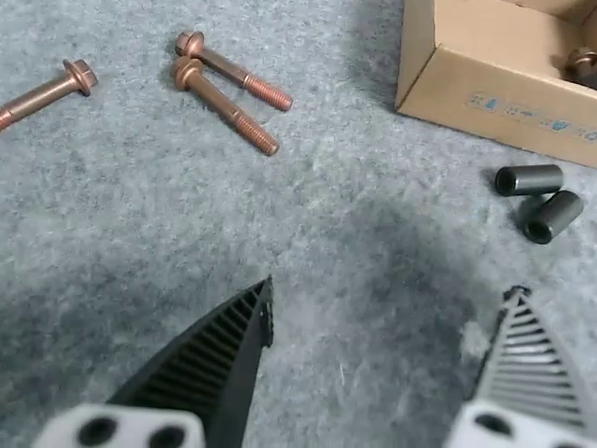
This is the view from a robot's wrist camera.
Prompt: How far from the bolts located at (224, 105) is the spot at (219, 75)?
Response: 3.1 cm.

Prompt: If I'm looking through this camera, how far away is the spot at (219, 75)?
Response: 25.5 cm.

Prompt: How far into the scene is the bolts located at (224, 105), counting from the camera?
Response: 23.6 cm.

Prompt: Could you estimate how far the spot at (417, 96) is from the camera?
Response: 24.9 cm.

Prompt: Estimate the camera's range to the spot at (291, 113).
Response: 25.3 cm.

Prompt: What is the distance between the camera and the spot at (127, 255)?
Response: 19.9 cm.

Prompt: Which sits closer to the camera, the spot at (105, 19) or the spot at (571, 425), in this frame?
Response: The spot at (571, 425).

